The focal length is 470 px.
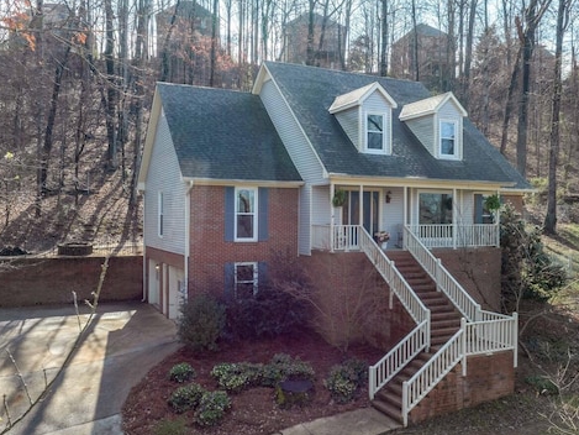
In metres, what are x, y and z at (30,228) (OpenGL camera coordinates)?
(-13.28, -0.54, -24.36)

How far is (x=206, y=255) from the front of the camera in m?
15.0

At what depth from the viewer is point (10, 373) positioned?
1225cm

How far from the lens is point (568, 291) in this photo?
18.8 meters

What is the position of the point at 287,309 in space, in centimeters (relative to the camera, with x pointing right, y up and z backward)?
(-7, -282, -1435)

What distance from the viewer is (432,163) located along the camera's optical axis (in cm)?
1691

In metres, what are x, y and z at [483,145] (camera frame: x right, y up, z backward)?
(8.37, 3.11, -20.01)

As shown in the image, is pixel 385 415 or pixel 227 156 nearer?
pixel 385 415

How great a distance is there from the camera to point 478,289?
1508 cm

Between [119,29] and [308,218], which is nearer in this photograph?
[119,29]

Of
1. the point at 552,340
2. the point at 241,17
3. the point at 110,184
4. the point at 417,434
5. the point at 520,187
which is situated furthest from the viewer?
the point at 241,17

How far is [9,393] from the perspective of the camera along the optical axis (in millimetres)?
11168

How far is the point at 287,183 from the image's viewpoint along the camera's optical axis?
51.7 feet

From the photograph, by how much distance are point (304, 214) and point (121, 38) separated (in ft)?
51.0

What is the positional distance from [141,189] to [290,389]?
12.9m

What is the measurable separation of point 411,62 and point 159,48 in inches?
831

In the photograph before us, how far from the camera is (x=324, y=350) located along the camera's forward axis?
13.6 meters

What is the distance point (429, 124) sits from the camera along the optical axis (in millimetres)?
17615

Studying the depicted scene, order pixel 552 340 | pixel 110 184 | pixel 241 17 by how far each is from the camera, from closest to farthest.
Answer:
1. pixel 552 340
2. pixel 110 184
3. pixel 241 17

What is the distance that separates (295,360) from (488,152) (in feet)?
41.7

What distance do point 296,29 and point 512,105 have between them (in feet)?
66.2

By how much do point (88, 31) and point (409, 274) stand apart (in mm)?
11182

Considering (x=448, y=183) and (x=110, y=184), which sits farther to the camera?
(x=110, y=184)
